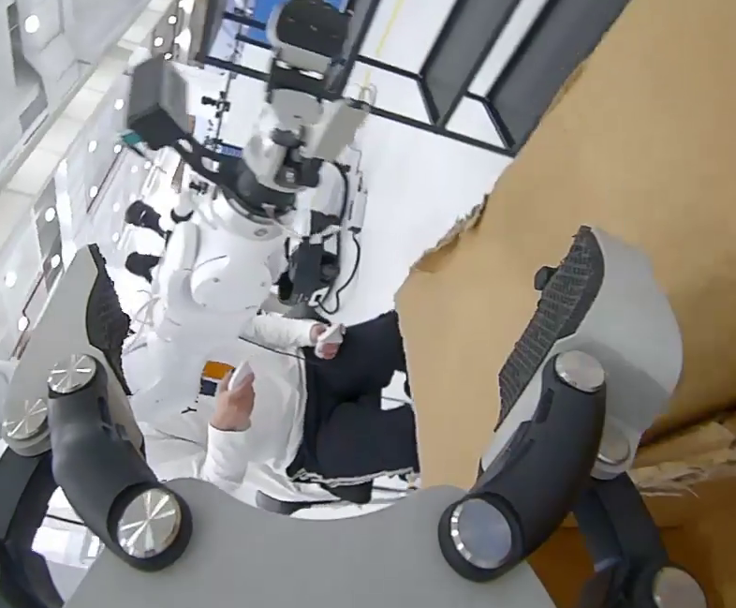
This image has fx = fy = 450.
Let me know the depth of point column 257, row 207. Give it in millimetres. Digits only. -> 351
Depth estimate for point column 264, row 235, please. Give it in millimetres. Digits only. -> 375
Quick one: depth of point column 291, row 89, in millimetres? Digits only. -> 317
